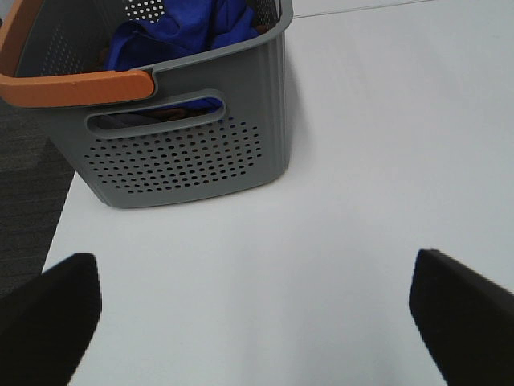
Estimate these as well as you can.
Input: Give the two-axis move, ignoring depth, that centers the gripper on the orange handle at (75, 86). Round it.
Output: left by 13 centimetres, up by 3 centimetres
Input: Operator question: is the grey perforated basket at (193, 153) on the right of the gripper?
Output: nope
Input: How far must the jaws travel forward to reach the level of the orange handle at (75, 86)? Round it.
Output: approx. 21 centimetres
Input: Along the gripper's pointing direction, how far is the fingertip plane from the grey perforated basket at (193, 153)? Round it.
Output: approx. 27 centimetres
